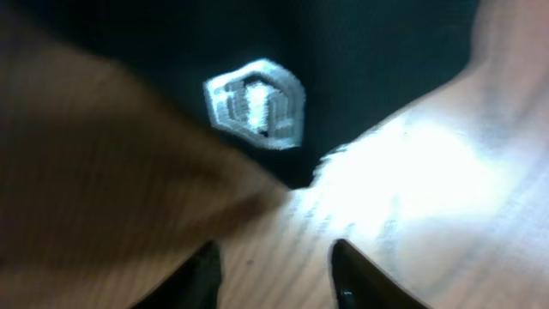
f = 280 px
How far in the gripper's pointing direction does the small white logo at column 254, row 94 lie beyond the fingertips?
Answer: 1.4 inches
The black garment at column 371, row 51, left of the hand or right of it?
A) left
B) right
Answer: B)
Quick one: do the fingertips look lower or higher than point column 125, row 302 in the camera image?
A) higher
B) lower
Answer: A)
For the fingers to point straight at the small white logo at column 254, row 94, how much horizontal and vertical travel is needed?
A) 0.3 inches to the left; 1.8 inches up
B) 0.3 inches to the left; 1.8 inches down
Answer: A)
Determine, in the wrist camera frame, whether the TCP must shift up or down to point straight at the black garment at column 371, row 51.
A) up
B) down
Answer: A)
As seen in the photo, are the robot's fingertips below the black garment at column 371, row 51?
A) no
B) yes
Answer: B)
